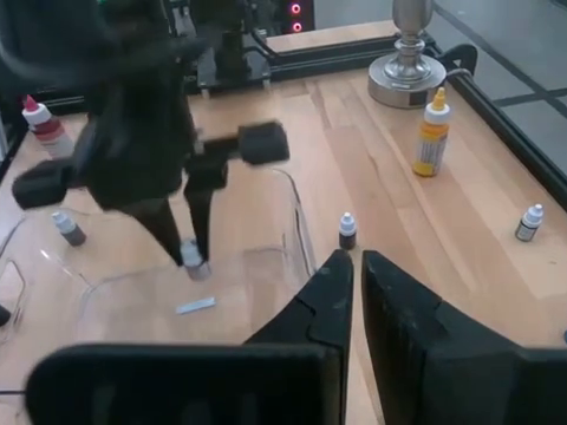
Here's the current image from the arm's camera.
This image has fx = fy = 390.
Distance from the claw tips to the yellow bottle at (434, 128) is estimated at 37.9 cm.
